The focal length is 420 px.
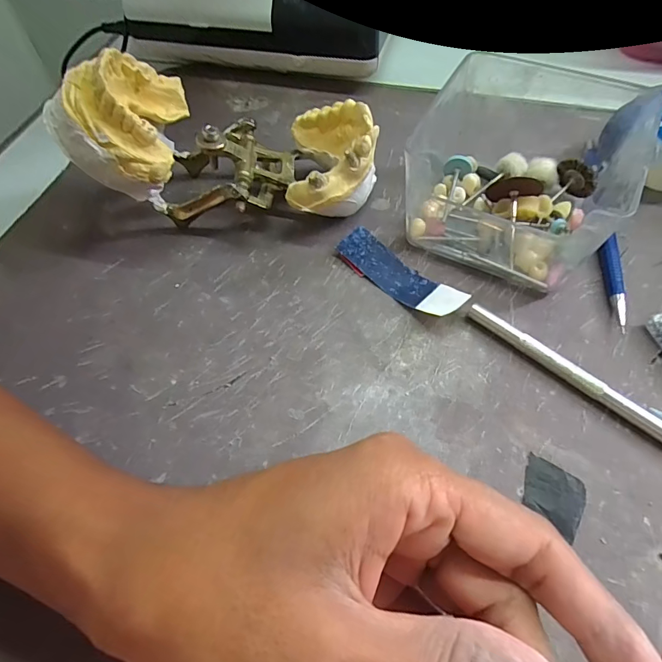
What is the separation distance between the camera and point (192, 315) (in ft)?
0.72

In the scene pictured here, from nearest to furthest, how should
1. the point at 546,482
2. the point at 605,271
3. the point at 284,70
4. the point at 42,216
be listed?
the point at 546,482, the point at 605,271, the point at 42,216, the point at 284,70

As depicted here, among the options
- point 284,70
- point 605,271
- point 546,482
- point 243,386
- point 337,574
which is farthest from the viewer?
point 284,70

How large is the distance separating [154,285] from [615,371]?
0.23m

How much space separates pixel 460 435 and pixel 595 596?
80mm

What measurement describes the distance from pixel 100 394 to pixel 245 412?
0.07 metres

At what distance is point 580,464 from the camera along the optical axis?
0.17 metres

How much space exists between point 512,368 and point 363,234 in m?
0.10

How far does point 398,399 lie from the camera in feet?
0.63

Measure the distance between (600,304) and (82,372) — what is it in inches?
10.19

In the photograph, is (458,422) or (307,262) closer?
(458,422)

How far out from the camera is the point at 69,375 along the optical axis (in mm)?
204

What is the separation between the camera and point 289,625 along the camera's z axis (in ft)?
0.31

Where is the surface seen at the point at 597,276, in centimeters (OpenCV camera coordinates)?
(14.0, -2.9, 22.2)

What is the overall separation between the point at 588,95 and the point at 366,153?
0.385ft

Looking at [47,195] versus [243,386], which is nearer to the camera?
[243,386]

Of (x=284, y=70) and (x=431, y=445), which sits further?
(x=284, y=70)

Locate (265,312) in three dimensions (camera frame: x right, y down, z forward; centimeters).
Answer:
(-3.4, -1.0, 21.9)

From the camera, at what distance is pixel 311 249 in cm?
24.0

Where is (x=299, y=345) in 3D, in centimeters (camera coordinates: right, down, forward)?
(-1.6, 0.7, 20.8)

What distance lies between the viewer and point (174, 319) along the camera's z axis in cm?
22.0

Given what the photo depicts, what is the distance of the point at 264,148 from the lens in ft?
0.81

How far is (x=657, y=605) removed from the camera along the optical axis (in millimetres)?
149
